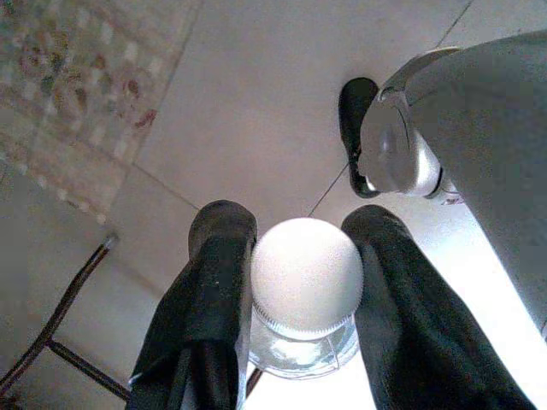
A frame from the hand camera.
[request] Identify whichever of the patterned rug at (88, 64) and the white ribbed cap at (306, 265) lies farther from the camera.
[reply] patterned rug
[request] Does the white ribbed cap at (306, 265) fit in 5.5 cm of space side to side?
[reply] Yep.
